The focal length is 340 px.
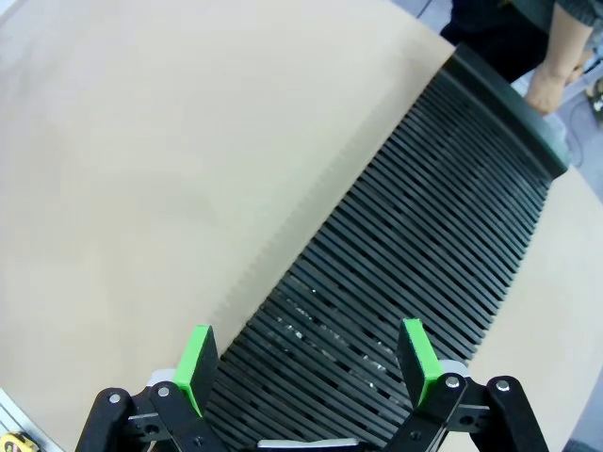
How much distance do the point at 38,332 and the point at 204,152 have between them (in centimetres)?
22.1

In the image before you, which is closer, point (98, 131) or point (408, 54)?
point (98, 131)

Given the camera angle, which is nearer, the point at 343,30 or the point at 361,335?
the point at 361,335

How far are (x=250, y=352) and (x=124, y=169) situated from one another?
18.2cm

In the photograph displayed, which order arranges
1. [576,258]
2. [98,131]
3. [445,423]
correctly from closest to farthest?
[445,423] < [98,131] < [576,258]

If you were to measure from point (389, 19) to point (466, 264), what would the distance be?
0.284 meters

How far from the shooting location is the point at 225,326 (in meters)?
0.251

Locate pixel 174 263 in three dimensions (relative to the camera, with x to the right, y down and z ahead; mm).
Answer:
(-100, 24, 254)

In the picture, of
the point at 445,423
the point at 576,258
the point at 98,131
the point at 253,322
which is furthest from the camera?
the point at 576,258

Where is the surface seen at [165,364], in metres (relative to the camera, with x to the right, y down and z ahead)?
(-0.108, 0.104, 0.239)

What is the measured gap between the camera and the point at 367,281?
0.828ft

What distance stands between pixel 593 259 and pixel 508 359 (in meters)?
0.194

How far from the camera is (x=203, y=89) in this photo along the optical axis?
281 mm

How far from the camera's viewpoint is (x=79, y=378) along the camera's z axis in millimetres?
224

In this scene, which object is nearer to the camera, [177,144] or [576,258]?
[177,144]

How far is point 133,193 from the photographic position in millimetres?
257

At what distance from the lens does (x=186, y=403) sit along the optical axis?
0.096 metres

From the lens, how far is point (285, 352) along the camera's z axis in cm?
23.7

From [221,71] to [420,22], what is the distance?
24.7 cm

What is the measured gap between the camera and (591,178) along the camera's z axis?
1.298 meters

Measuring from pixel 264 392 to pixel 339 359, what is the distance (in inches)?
2.39

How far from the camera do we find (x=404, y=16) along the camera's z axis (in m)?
0.335

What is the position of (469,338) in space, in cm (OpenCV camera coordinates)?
(14.4, 9.0, 25.7)
